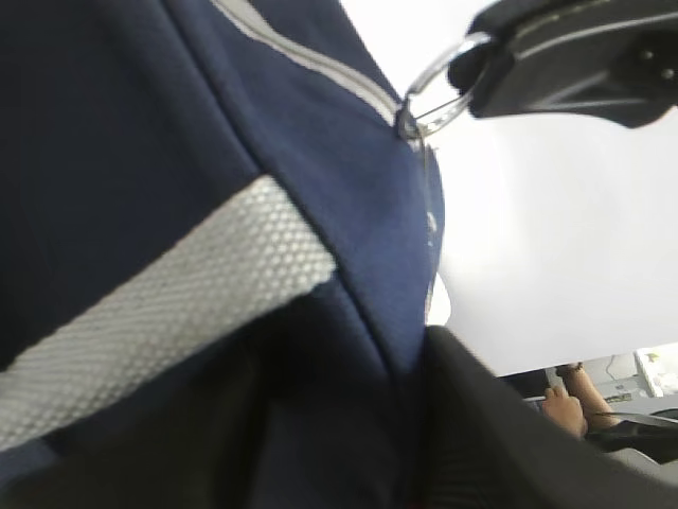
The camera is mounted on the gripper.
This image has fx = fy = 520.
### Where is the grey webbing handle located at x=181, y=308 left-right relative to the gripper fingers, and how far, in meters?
Maybe 0.029 meters left.

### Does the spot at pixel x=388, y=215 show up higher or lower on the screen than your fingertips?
The spot at pixel x=388, y=215 is higher in the image.

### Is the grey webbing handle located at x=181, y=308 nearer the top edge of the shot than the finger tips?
Yes.

